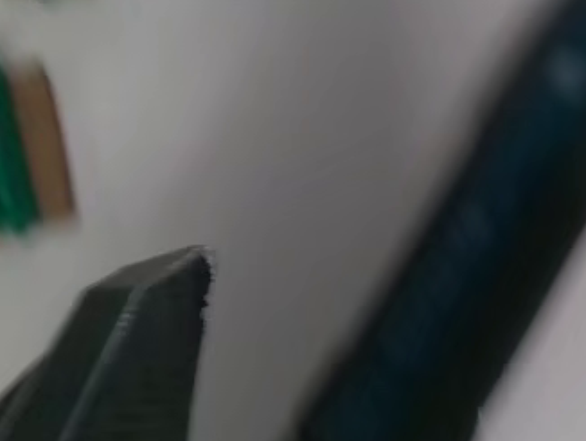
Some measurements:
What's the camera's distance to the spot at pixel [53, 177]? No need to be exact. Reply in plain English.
Looks like 0.20 m.
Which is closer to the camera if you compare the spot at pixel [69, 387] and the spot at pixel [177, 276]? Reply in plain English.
I'd say the spot at pixel [69, 387].
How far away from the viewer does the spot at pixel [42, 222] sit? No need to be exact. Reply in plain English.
Approximately 0.20 m.
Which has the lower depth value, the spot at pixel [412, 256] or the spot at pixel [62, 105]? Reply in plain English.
Should be the spot at pixel [412, 256].
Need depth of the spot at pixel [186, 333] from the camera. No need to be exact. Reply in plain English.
0.09 m, roughly.
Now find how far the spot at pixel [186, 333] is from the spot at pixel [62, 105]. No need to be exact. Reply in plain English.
They're about 0.14 m apart.
